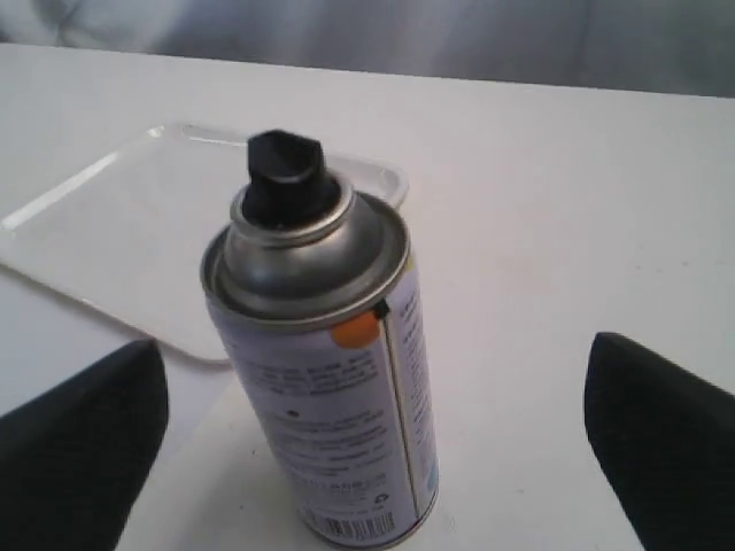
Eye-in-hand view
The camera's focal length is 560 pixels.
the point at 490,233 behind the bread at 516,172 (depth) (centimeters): not in the image
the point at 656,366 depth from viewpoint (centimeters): 9.0
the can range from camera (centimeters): 15.0
